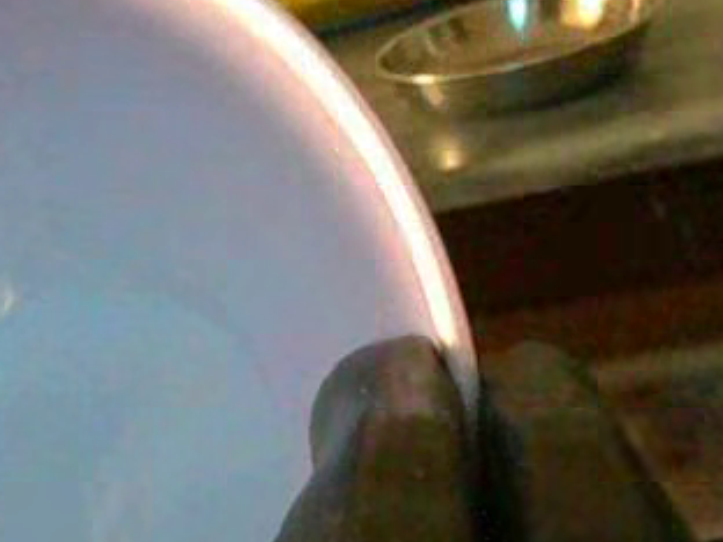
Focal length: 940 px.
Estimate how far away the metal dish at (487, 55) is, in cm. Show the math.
Physical size: about 14.1 cm
Edge pixels: (380, 75), (644, 26)
Apparent size = sqrt((644 - 380)^2 + (75 - 26)^2) = 269 px
Depth = focal length * physical size / apparent size = 940 * 14.1 / 269 = 49.3 cm
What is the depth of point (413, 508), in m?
0.066
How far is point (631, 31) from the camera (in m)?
0.454
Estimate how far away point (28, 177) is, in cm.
13.1
